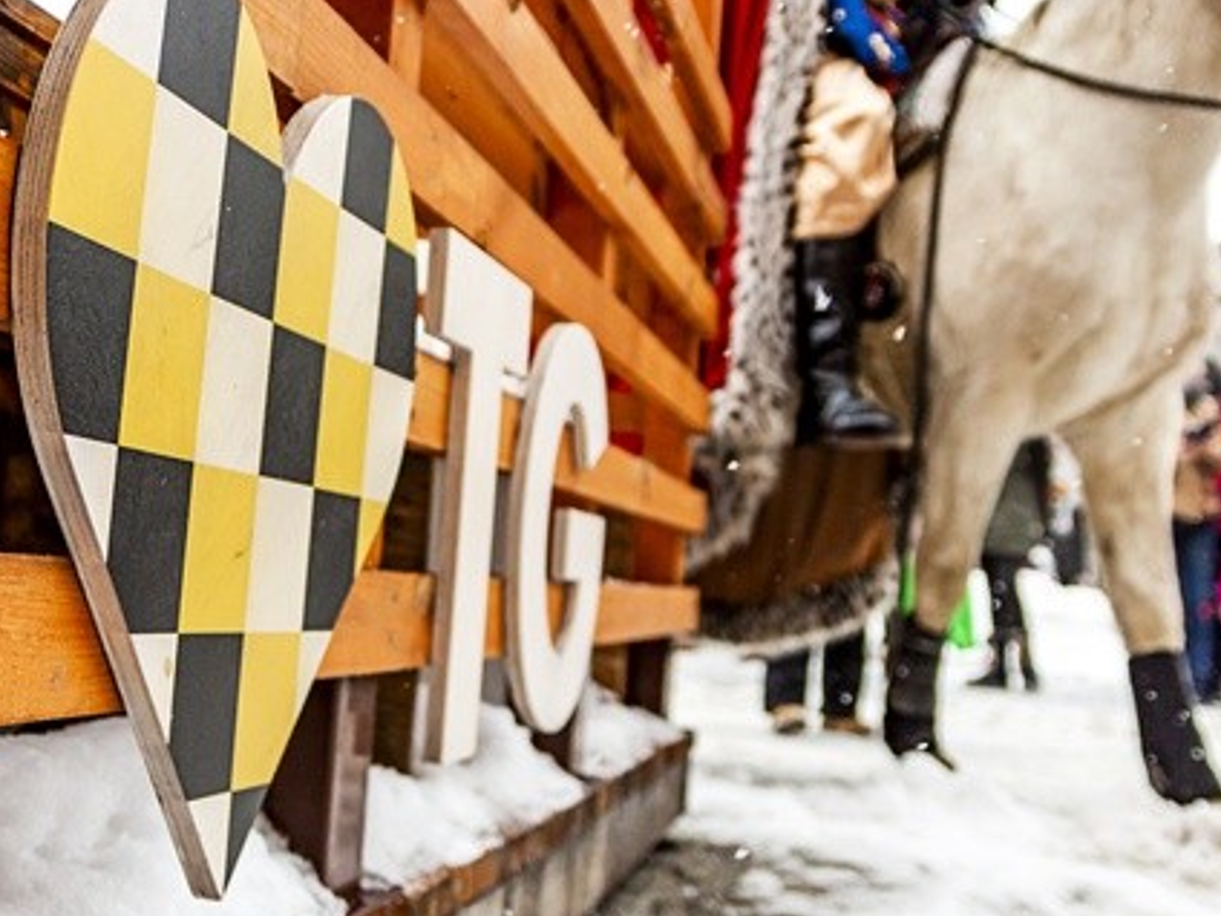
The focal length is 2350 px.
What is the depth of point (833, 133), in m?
4.711
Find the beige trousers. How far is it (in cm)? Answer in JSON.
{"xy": [842, 151], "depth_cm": 468.9}
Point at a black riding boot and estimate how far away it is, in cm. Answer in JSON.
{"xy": [836, 347], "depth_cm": 465.2}
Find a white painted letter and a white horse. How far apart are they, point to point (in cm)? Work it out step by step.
White painted letter: at (467, 476), depth ≈ 288.4 cm
White horse: at (1133, 185), depth ≈ 445.7 cm
Difference in the image plane ≈ 136.9 cm
Depth difference = 445.7 - 288.4 = 157.3 cm
Total distance = √(difference in the image plane² + depth difference²) = √(136.9² + 157.3²) = 208.5 cm
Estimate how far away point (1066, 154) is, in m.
4.505
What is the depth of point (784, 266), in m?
4.707
